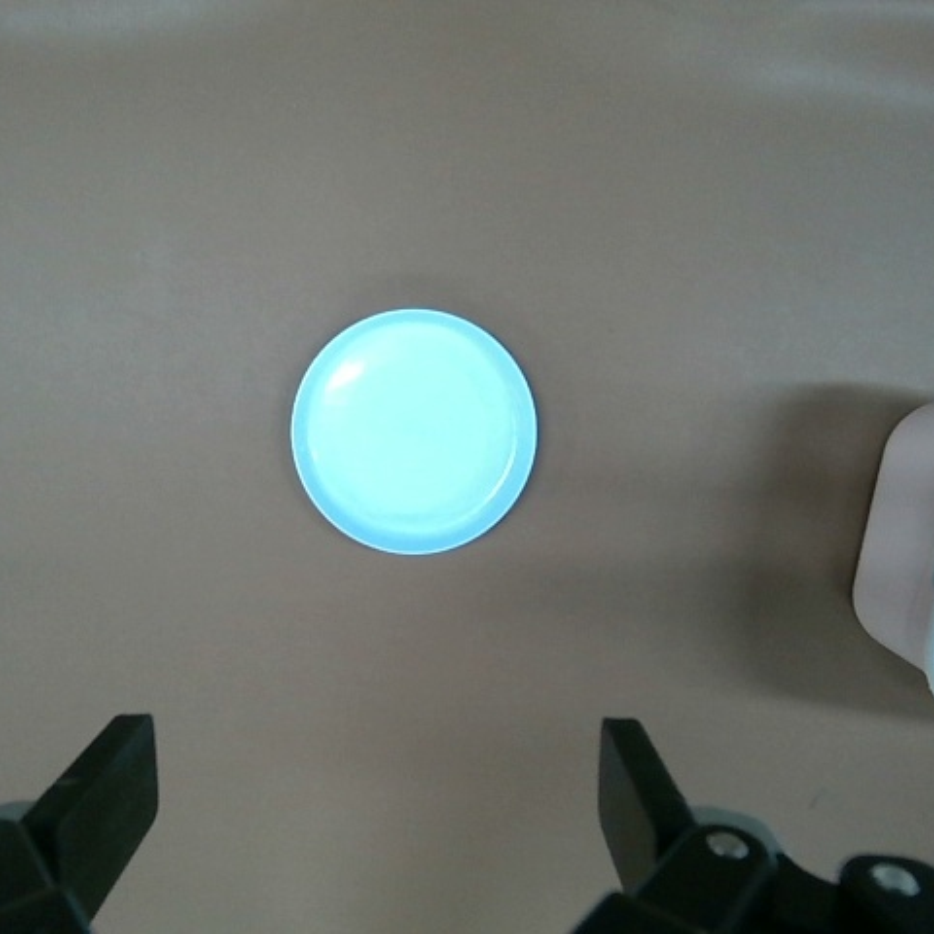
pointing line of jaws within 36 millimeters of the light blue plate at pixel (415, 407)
no
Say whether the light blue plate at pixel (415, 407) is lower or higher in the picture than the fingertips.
higher
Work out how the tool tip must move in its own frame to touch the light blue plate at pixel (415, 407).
2 millimeters right, 77 millimeters up and 427 millimeters forward
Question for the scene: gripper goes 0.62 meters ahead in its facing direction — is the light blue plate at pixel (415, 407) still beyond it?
no
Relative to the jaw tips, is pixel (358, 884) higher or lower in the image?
lower
